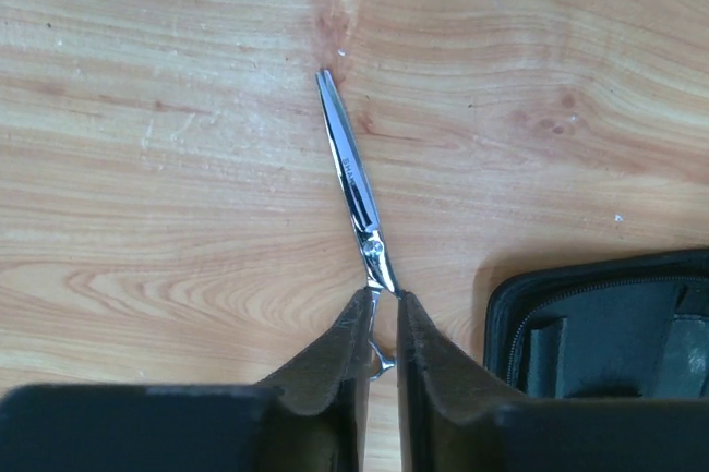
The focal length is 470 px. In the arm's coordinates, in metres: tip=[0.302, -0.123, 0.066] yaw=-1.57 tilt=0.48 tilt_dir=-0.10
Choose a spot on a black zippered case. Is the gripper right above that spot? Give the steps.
Black zippered case: pixel (696, 323)
Where the gripper would land: (377, 234)
Gap right in the image: about 0.152 m
Gap up in the image: about -0.045 m
Image right, in the arm's axes = (cos(yaw), sin(yaw)) = (cos(-1.57), sin(-1.57)) = (0.001, -1.000)
Image up, in the arm's axes = (-sin(yaw), cos(yaw)) = (1.000, 0.001)
Move = gap right * image right + gap up * image up = 0.152 * (0.001, -1.000) + (-0.045) * (1.000, 0.001) = (-0.045, -0.152) m
Target = tip + move = (0.302, -0.123) + (-0.045, -0.152) = (0.257, -0.275) m
Distance to move = sqrt((-0.045)^2 + (-0.152)^2) = 0.159 m
Lined up (within 0.02 m)? 0.159 >= 0.02, so no
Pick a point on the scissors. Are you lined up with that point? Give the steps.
Scissors: pixel (351, 177)
Where the gripper would land: (377, 234)
Gap right in the image: about -0.011 m
Gap up in the image: about 0.025 m
Image right, in the arm's axes = (cos(yaw), sin(yaw)) = (cos(-1.57), sin(-1.57)) = (0.001, -1.000)
Image up, in the arm's axes = (-sin(yaw), cos(yaw)) = (1.000, 0.001)
Move = gap right * image right + gap up * image up = -0.011 * (0.001, -1.000) + 0.025 * (1.000, 0.001) = (0.025, 0.011) m
Target = tip + move = (0.302, -0.123) + (0.025, 0.011) = (0.327, -0.112) m
Distance to move = sqrt(0.025^2 + 0.011^2) = 0.027 m
Lined up (within 0.02 m)? 0.027 >= 0.02, so no
